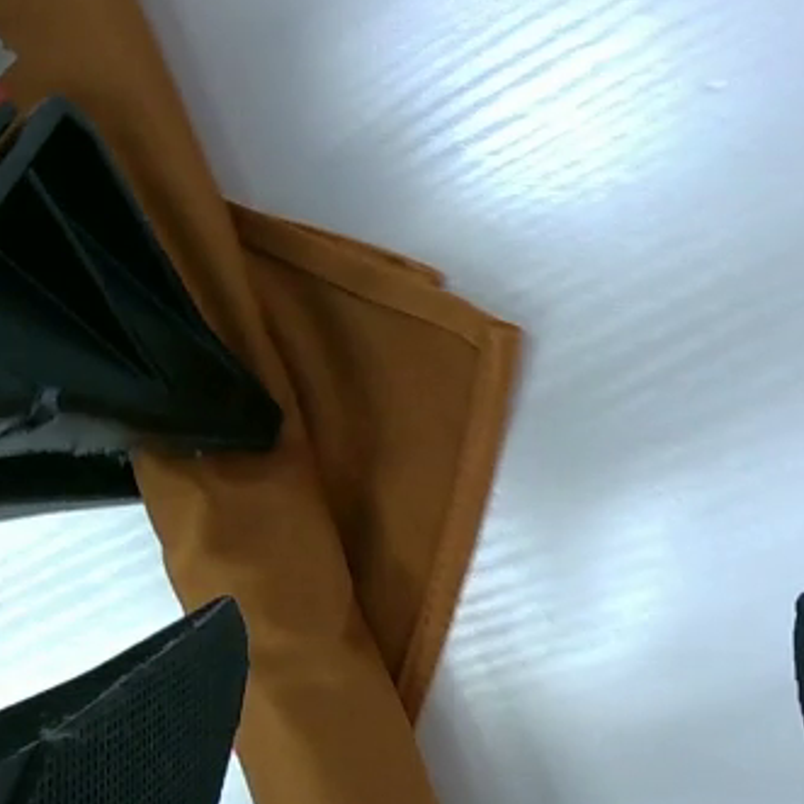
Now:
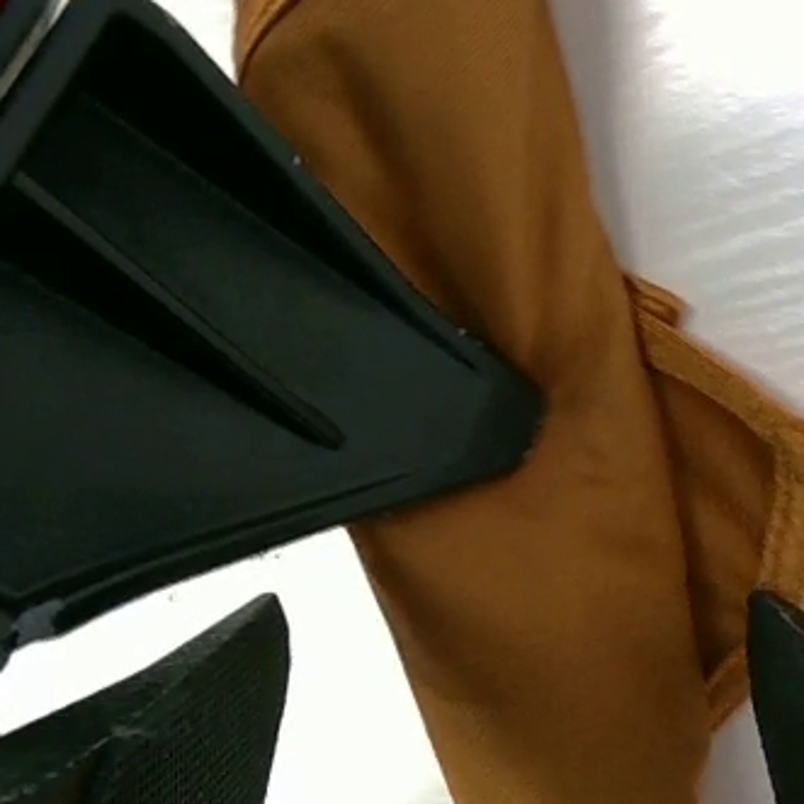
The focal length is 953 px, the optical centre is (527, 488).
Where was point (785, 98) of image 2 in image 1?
[390, 96]
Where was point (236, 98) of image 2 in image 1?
moved
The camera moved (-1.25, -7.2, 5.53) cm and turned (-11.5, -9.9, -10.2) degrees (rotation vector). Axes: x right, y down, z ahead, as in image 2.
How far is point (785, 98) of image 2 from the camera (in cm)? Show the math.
In image 1: (390, 96)
Lens distortion: small
With the camera's turn undone = (390, 96) rotated by (11.5, 9.9, 10.2) degrees = (647, -154)
Disparity in y = -154 - 98 = -252 px
Pixels from centre = -154 - 488 = -642 px
Depth = (focal length × move down - pixels from centre × move ahead) / disparity = (953 × (-7.2) - (-642) × 5.53) / (-252) = (-6861.6 - (-3550.26)) / (-252) = -3311.34 / (-252) = 13.1 cm
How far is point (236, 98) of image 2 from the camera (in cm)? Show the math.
In image 1: it moved, so can't triangulate
Depth ≈ 10.3 cm
